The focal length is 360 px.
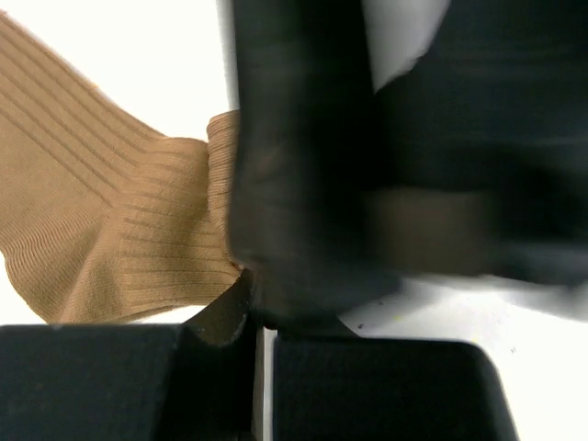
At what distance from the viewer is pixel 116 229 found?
0.151 meters

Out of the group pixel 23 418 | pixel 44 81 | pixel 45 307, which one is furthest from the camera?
pixel 44 81

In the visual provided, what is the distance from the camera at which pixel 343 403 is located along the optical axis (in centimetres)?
2.9

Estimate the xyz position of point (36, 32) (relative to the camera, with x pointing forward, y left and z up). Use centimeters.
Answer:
(17.1, 12.3, 9.1)

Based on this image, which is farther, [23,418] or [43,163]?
[43,163]

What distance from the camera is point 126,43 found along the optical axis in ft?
0.581

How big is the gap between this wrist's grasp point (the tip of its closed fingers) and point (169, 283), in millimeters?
46

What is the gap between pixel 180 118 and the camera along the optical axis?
0.573 feet

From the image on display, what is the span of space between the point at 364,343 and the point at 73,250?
0.153 m

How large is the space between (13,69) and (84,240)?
9.0 centimetres

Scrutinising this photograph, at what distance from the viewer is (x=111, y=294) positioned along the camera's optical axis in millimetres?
147

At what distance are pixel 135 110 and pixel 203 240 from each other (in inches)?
2.93

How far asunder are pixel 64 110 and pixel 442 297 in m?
0.203

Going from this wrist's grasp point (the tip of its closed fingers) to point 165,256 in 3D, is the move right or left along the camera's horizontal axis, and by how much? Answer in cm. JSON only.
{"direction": "left", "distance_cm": 4.7}

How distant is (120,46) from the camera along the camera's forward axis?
0.579ft

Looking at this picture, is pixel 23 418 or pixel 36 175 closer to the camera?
pixel 23 418

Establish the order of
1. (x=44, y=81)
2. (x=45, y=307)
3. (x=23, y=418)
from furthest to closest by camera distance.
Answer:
(x=44, y=81)
(x=45, y=307)
(x=23, y=418)

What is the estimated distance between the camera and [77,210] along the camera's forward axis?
0.512 feet

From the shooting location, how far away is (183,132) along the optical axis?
174 mm

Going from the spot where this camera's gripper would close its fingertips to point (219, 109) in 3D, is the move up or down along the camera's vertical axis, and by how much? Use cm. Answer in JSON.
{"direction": "up", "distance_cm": 7.4}

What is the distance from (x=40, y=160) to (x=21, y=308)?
0.065m

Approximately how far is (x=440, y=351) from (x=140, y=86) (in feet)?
0.605

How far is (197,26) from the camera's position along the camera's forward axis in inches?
7.29

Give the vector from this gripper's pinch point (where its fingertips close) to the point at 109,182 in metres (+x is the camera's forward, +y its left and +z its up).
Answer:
(0.013, 0.077, 0.036)

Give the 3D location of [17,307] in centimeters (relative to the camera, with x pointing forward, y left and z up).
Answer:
(14.9, 11.5, -3.5)

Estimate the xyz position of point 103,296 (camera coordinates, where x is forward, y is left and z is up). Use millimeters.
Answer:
(146, 78, -30)
